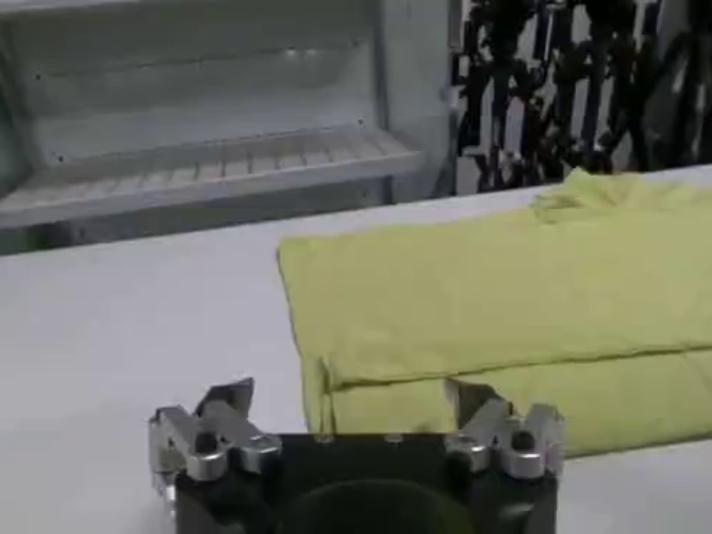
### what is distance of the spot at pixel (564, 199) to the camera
The depth is 0.517 meters.

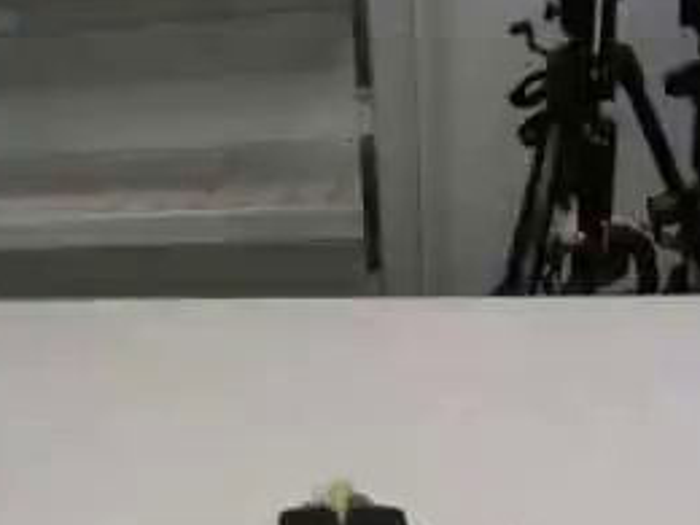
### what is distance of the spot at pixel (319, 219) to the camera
The depth is 1.040 meters.

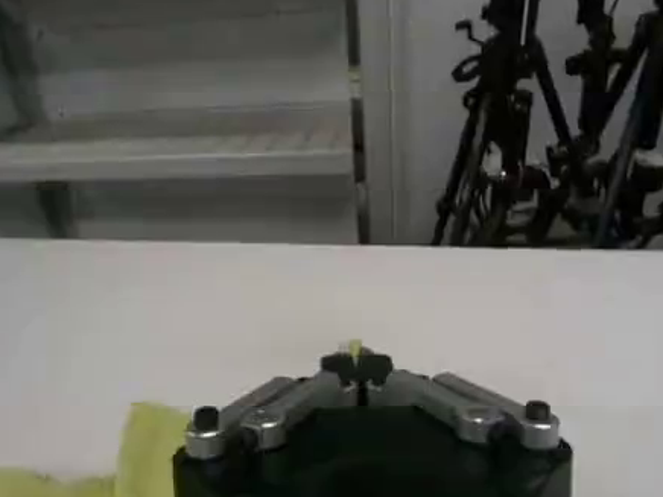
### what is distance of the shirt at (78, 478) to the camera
The depth is 0.231 meters.

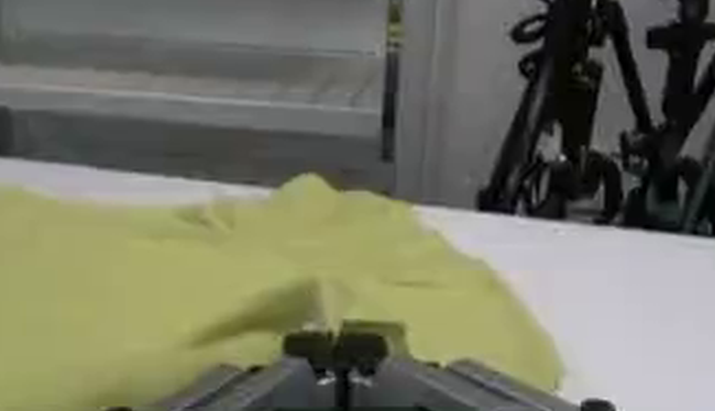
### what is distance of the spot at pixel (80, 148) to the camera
The depth is 1.516 meters.

